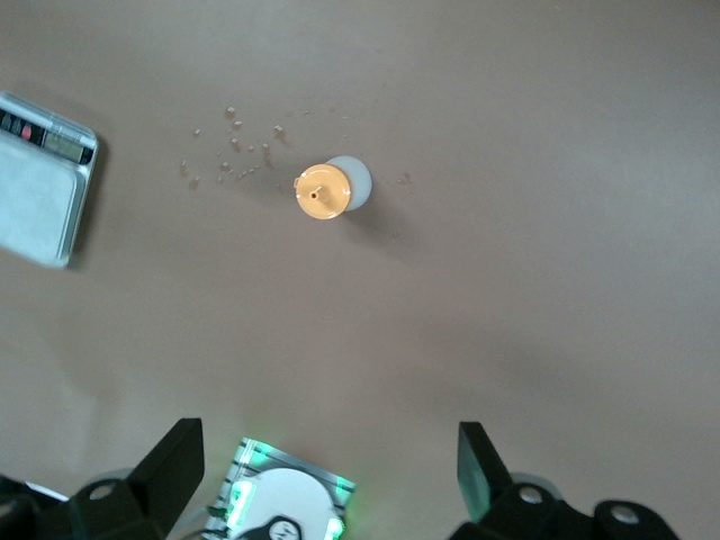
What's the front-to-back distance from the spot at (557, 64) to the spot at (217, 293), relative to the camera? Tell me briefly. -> About 0.114 m.
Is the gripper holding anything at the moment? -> No, nothing
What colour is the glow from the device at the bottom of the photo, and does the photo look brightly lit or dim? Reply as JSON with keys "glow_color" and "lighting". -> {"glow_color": "green", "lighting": "dim"}
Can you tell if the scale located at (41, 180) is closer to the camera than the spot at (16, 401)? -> Yes
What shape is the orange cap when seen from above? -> Round
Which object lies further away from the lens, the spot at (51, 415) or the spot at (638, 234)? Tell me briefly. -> My answer is the spot at (51, 415).
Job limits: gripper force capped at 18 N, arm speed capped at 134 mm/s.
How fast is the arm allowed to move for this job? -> The arm may move at up to 134 mm/s.
